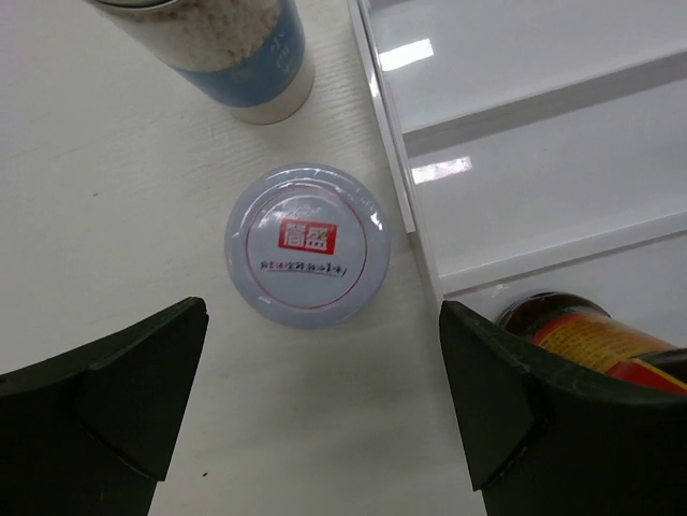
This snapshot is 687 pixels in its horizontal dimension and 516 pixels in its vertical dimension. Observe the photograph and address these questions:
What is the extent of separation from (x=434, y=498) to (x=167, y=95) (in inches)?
11.54

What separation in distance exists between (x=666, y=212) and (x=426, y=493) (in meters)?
0.214

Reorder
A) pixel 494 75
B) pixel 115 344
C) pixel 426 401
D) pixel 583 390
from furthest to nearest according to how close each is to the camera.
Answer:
pixel 426 401
pixel 494 75
pixel 115 344
pixel 583 390

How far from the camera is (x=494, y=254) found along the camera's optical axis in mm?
236

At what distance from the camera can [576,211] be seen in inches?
9.08

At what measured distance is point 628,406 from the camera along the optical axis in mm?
52

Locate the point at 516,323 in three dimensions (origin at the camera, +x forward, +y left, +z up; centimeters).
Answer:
(21.7, -9.4, -3.1)

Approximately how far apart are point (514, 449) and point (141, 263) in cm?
23.5

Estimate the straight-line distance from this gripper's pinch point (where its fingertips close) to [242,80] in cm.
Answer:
9.6

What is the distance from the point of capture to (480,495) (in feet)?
0.350

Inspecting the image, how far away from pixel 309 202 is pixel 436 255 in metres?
0.110

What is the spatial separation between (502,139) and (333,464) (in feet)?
0.715

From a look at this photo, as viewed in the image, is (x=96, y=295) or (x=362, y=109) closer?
(x=362, y=109)

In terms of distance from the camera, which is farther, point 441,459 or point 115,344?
point 441,459

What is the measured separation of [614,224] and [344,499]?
229mm

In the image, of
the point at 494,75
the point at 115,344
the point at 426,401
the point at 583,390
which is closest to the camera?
the point at 583,390

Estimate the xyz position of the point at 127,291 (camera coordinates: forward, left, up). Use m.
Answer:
(0.260, 0.129, -0.018)

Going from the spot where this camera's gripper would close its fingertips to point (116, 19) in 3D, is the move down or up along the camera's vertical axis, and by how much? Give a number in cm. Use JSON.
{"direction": "up", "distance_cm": 8.4}

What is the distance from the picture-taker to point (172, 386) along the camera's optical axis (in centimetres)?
12.2

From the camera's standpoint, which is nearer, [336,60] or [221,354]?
[336,60]

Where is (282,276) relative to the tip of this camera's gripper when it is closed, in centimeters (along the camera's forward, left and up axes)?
(0.6, 1.4, 1.1)

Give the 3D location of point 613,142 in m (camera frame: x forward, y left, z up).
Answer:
(0.226, -0.150, 0.065)

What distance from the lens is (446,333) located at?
0.460 feet

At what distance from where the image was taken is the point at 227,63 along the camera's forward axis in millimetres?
148

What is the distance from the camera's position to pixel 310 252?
0.505 ft

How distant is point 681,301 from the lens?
0.765ft

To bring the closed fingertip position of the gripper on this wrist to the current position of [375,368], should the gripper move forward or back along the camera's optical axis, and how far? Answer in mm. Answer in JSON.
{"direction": "forward", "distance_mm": 105}
